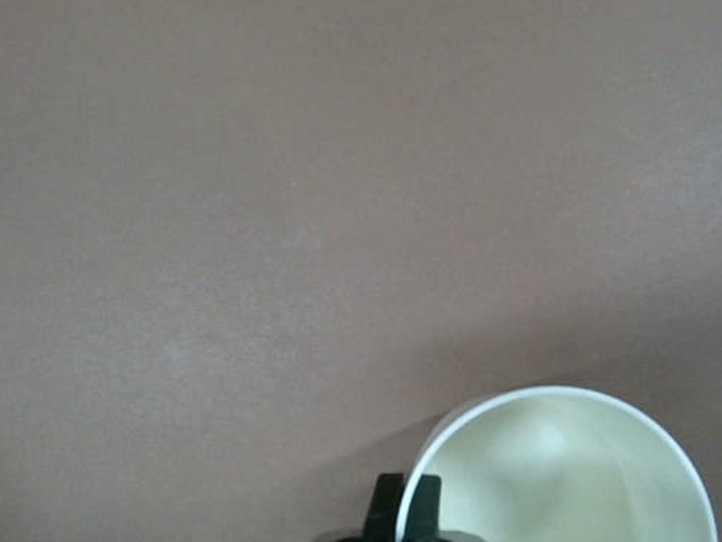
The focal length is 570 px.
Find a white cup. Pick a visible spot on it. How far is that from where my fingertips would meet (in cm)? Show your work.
Where the fingertips would meet: pixel (406, 528), depth ≈ 16.4 cm
White cup: pixel (563, 472), depth ≈ 20.2 cm
Ahead = object depth − fingertip depth = 20.2 − 16.4 = 3.8 cm
Right of the fingertips ≈ 5.3 cm
Down from the fingertips ≈ -0.6 cm
Total distance = √(ahead² + right² + down²) = √(3.8² + 5.3² + (-0.6)²) = 6.5 cm
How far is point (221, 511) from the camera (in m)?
0.219
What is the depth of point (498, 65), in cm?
23.2
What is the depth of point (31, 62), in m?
0.229
